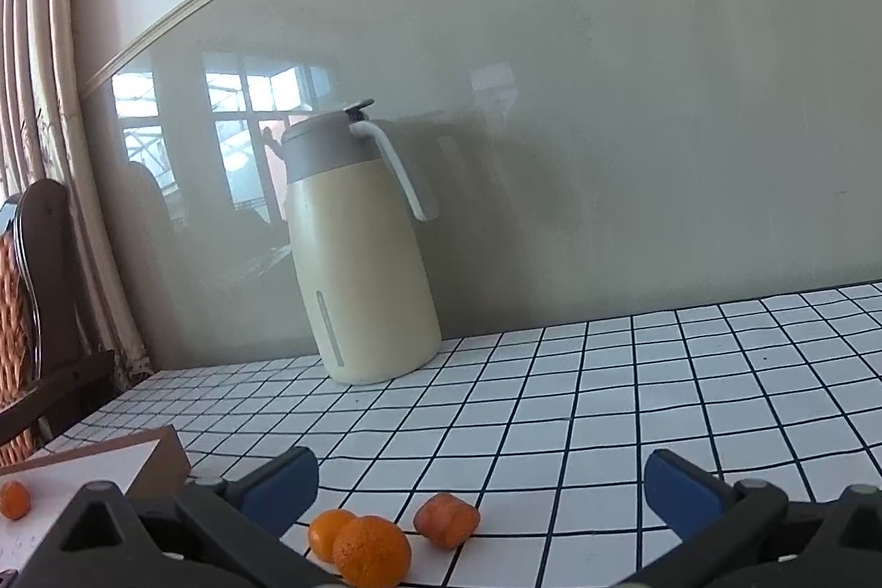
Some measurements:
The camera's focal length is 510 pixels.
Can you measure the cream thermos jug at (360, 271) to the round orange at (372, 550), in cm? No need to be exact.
31 cm

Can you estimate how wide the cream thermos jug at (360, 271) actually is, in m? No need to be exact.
0.13 m

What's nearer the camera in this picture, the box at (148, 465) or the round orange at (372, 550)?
the round orange

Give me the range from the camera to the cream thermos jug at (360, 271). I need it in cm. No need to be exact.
47 cm

